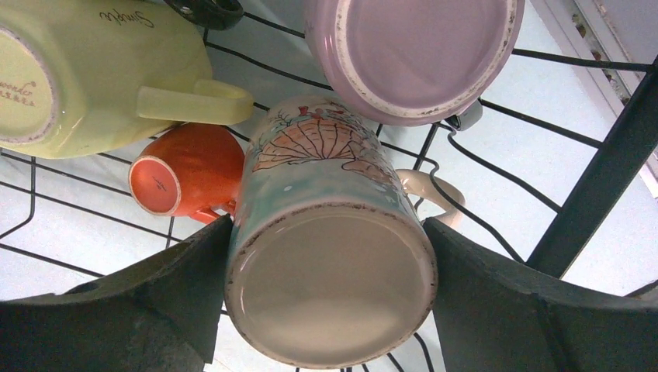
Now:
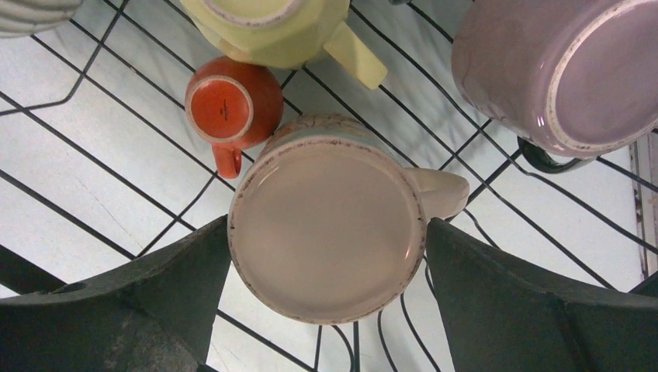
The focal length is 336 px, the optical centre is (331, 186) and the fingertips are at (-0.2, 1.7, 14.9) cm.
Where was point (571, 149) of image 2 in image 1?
[420, 117]
